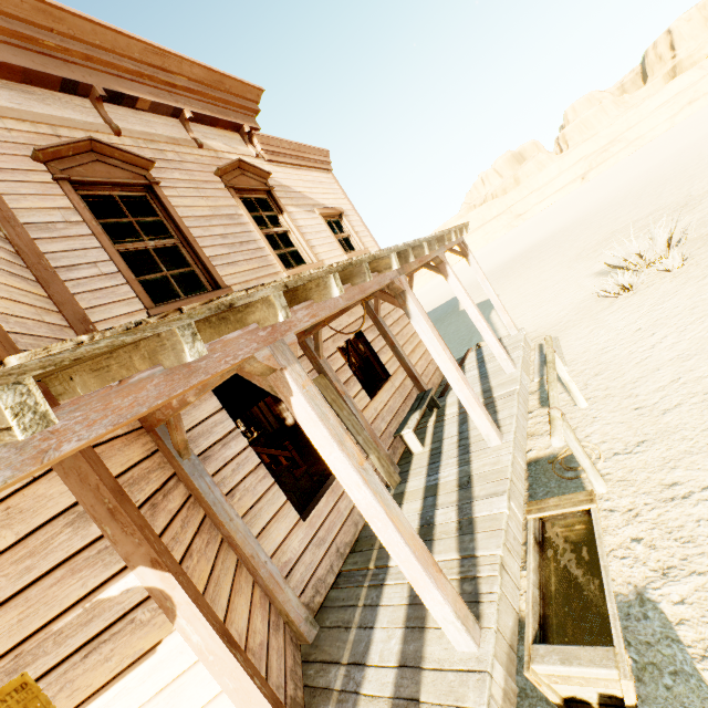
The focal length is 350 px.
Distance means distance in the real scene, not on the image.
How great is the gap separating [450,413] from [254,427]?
8.60 metres

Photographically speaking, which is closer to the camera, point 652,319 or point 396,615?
point 396,615

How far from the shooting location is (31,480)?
7.37ft

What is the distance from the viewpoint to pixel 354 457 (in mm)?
2467

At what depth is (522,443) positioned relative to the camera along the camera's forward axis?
16.7 ft

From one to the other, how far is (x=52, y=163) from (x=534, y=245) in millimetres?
31542

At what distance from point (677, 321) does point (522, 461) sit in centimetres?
373

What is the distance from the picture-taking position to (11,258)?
3.12 metres

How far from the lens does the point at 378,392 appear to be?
6652 millimetres

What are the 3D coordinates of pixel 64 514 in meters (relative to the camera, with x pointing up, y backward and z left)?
(-1.03, -2.27, 1.86)

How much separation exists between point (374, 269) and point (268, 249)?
2.70m

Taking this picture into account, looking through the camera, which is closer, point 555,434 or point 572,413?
point 555,434

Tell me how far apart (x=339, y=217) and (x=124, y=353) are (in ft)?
25.6

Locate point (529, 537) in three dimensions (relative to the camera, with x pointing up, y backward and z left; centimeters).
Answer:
(-159, -307, -152)

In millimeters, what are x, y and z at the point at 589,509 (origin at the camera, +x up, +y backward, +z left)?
(-1344, -3061, -2032)

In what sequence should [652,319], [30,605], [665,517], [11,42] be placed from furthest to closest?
[652,319] > [11,42] > [665,517] > [30,605]

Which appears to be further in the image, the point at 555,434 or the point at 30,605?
the point at 555,434

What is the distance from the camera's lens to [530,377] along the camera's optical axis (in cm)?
709

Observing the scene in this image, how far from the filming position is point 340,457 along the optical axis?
2.41 m

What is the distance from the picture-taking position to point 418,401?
700 centimetres

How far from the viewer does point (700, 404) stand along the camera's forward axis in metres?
3.92

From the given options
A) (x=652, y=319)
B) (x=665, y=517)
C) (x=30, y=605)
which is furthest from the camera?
(x=652, y=319)

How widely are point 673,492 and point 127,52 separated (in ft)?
27.3
